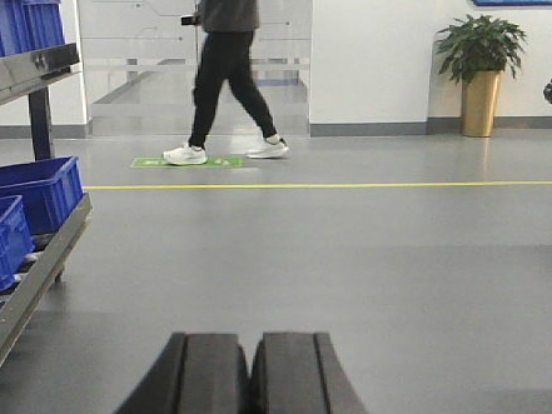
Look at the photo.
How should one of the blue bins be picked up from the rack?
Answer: Grip it firmly by the rim and keep it level so that anything inside doesn't spill.
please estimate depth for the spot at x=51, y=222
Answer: 1.88 m.
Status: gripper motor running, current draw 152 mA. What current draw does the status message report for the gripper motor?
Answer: The reported current draw is 152 mA.
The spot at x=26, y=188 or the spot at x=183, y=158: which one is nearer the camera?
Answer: The spot at x=26, y=188.
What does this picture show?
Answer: It shows an indoor space with a smooth grey floor, where someone in dark trousers and white shoes walks past in the background, with a rack of blue bins on the left, a potted plant on the right and dark gripper fingers at the bottom.
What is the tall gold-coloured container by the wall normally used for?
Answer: It is normally used as a planter to hold a decorative plant.
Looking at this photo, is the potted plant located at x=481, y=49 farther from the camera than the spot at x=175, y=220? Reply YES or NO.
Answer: YES.
